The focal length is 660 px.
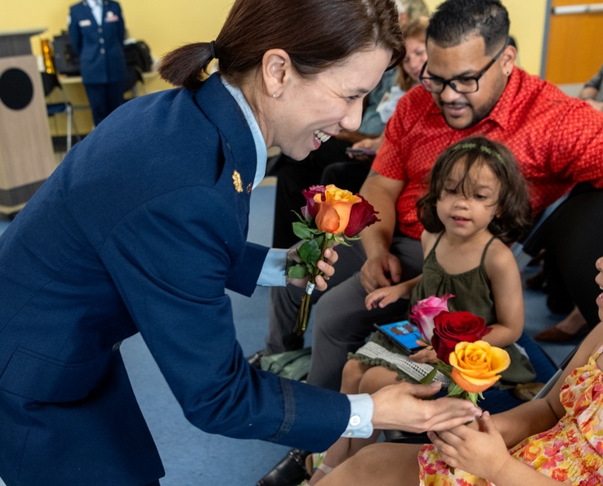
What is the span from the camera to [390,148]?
2.43 m

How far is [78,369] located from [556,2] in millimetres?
7824

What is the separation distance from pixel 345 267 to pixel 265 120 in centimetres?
138

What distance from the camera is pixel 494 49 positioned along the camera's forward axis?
2109 mm

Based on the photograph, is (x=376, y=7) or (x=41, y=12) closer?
(x=376, y=7)

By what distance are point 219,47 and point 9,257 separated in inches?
20.1

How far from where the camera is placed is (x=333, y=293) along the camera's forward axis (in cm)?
225

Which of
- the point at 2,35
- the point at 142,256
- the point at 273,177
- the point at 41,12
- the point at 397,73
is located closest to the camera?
the point at 142,256

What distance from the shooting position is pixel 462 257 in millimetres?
1884

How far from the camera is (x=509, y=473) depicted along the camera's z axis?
111 centimetres

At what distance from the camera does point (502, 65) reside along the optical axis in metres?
2.17

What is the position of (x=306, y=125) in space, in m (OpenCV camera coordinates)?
(0.01, -0.20, 1.13)

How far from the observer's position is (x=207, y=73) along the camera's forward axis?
1.28 meters

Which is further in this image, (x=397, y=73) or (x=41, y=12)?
(x=41, y=12)

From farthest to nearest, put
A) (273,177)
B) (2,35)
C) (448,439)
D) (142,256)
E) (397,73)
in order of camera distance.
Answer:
(273,177)
(2,35)
(397,73)
(448,439)
(142,256)

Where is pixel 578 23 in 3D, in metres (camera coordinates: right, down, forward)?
(3.19, -2.53, 7.57)

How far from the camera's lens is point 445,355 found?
107cm

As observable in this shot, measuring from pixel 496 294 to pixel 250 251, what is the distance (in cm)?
71

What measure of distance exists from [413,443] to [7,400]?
864 mm

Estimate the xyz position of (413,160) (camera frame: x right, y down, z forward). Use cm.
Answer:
(40, -29, 234)

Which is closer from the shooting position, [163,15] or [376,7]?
[376,7]

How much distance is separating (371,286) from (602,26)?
22.1ft

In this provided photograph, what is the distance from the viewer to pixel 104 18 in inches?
281
